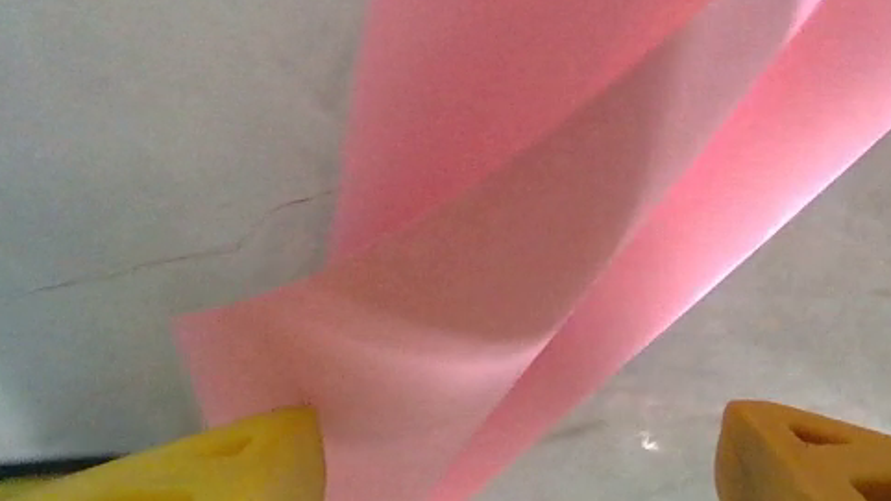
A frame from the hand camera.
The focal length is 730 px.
How much reach is still needed along the approach axis to get level with the paper at (535, 95)?
around 3.7 cm

What is the vertical displacement of the paper at (535, 95) from the gripper axis in the gripper's own frame?
up by 3.4 cm

